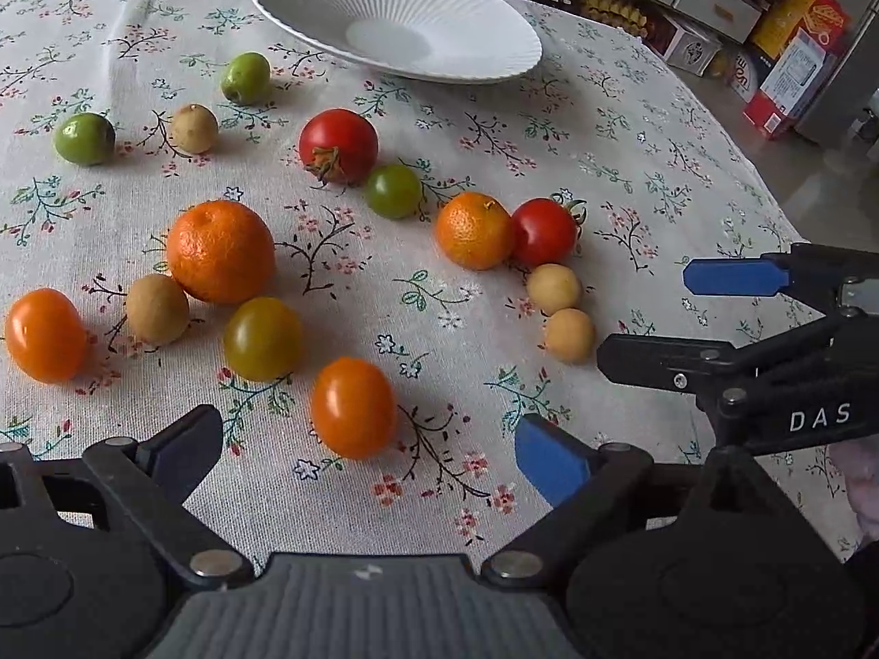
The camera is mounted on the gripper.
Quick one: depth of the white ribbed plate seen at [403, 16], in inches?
Approximately 14.1 in
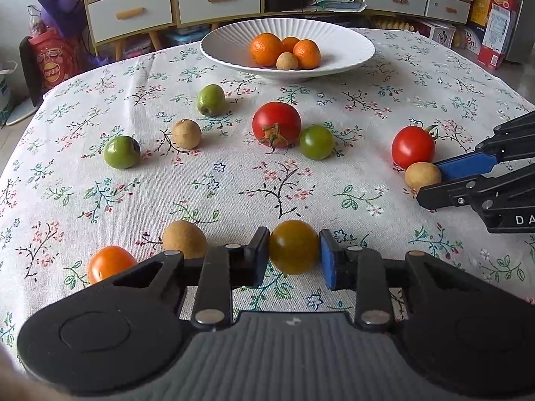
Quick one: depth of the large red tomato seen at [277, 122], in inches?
Approximately 8.2 in
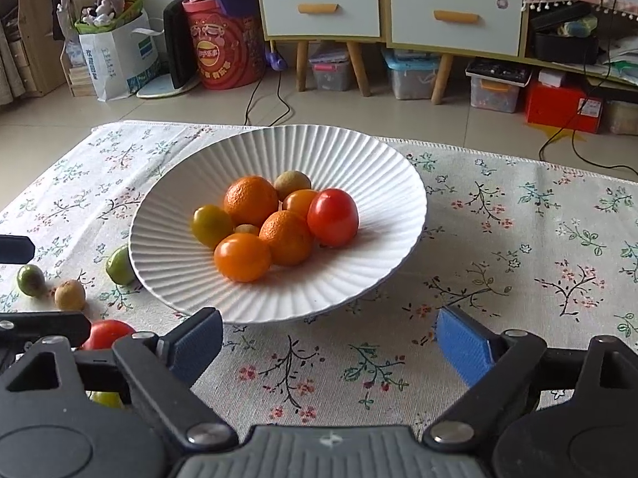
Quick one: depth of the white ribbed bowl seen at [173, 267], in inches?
Approximately 10.1 in
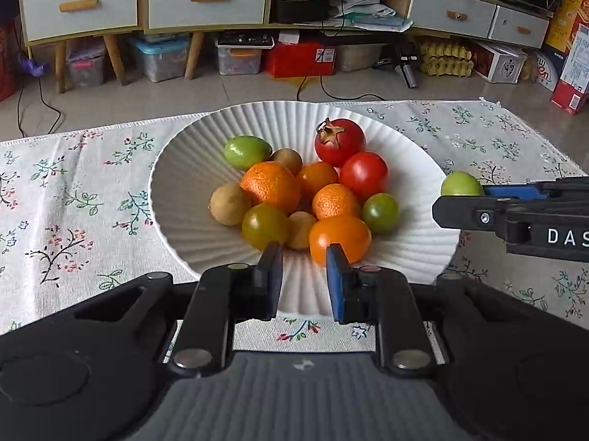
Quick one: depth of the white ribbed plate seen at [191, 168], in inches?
Approximately 9.8 in
